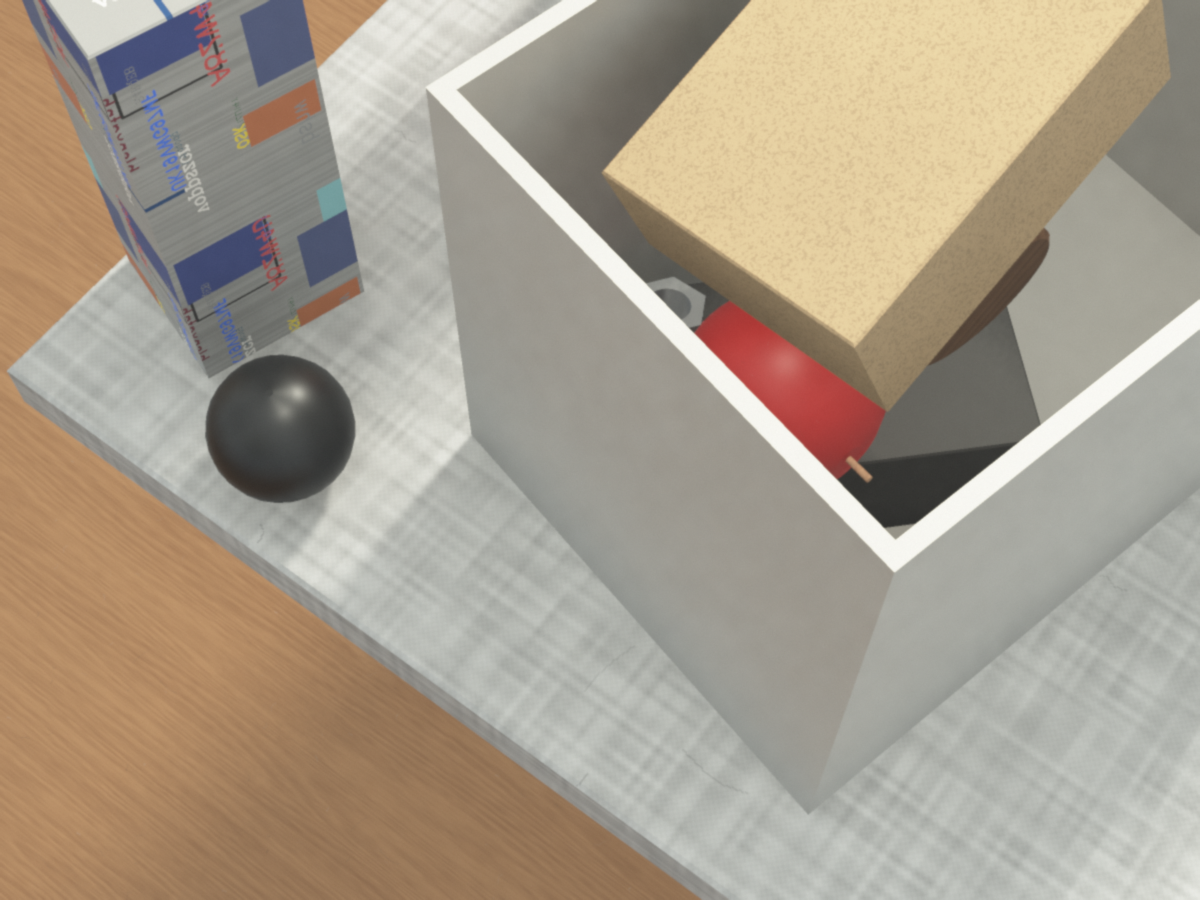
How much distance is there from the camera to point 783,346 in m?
0.594

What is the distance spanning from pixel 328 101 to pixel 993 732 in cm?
39.2

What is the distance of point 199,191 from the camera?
656mm

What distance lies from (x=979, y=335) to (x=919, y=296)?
6.84 inches

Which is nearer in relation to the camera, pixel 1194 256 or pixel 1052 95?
pixel 1052 95

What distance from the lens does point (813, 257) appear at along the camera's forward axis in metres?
0.526

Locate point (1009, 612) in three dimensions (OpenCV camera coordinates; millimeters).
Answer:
(142, 56, 643)

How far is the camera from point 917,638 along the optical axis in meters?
0.563

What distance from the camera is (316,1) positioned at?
5.951 ft

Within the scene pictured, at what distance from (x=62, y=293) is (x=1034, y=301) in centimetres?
111.3

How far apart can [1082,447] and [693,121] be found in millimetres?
149

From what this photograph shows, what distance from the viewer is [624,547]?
0.660m

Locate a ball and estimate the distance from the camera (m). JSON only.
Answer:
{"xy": [280, 428], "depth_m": 0.683}

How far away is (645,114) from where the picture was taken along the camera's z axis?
0.633 metres

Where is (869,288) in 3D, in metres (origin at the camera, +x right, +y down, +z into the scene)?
(0.075, -0.045, 0.516)

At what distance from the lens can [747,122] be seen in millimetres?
549

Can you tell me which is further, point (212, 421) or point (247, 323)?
point (247, 323)

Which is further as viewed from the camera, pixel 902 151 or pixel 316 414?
pixel 316 414
